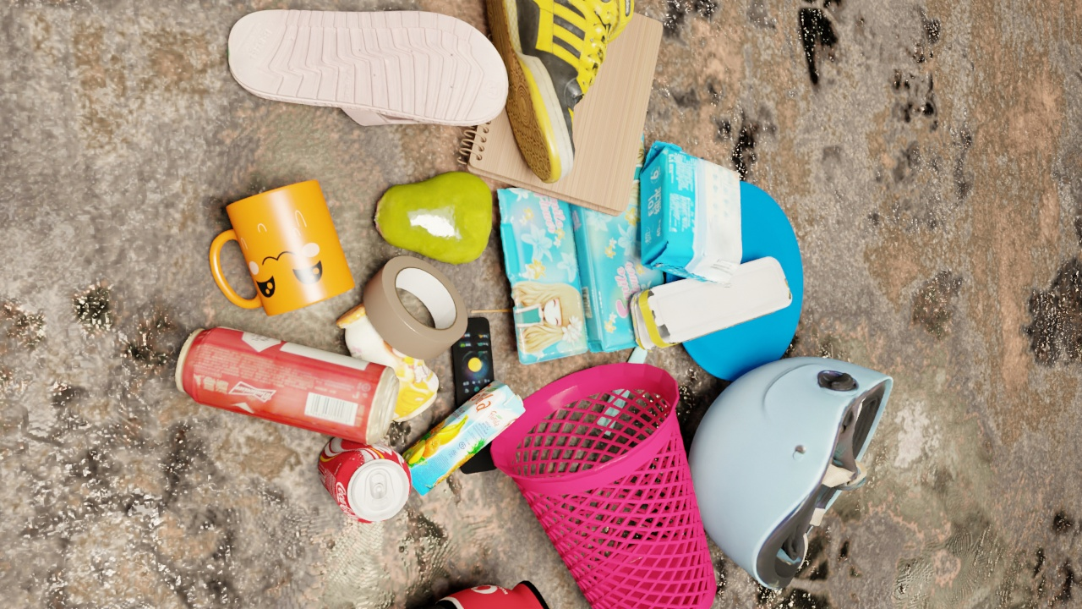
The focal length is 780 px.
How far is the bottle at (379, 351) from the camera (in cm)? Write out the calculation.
Edge pixels: (353, 307), (422, 412)
Physical size ≈ 11.4 cm
Apparent size = √((422 - 353)² + (412 - 307)²) = 126 px
Distance = focal length × physical size / apparent size = 780 × 11.4 / 126 = 70.6 cm
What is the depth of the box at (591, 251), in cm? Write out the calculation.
Edge pixels: (521, 189), (548, 361)
Physical size ≈ 17.6 cm
Apparent size = √((548 - 521)² + (361 - 189)²) = 174 px
Distance = focal length × physical size / apparent size = 780 × 17.6 / 174 = 78.9 cm
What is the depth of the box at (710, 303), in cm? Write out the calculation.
Edge pixels: (633, 325), (786, 279)
Physical size ≈ 16.9 cm
Apparent size = √((786 - 633)² + (325 - 279)²) = 160 px
Distance = focal length × physical size / apparent size = 780 × 16.9 / 160 = 82.4 cm
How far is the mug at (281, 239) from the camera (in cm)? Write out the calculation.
Edge pixels: (212, 274), (336, 231)
Physical size ≈ 11.2 cm
Apparent size = √((336 - 212)² + (274 - 231)²) = 131 px
Distance = focal length × physical size / apparent size = 780 × 11.2 / 131 = 66.7 cm
